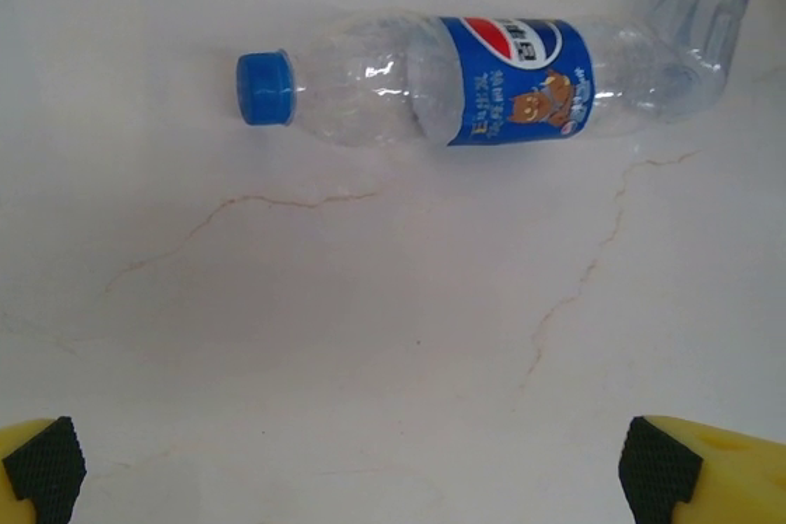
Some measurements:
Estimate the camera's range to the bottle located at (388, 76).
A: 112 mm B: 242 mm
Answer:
B
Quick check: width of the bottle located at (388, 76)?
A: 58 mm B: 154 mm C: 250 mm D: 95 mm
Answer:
A
